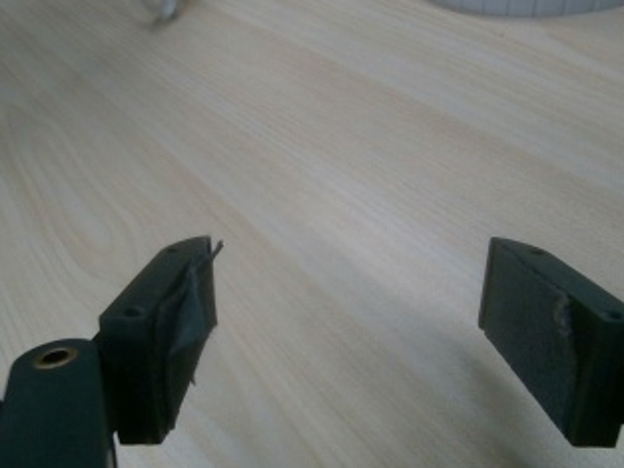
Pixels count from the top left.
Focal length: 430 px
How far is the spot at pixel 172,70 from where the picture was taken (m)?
0.229

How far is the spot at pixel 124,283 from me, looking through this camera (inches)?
6.7

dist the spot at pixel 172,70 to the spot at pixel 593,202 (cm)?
20.2

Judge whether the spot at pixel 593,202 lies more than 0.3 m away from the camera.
no

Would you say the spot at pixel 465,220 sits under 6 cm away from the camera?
no

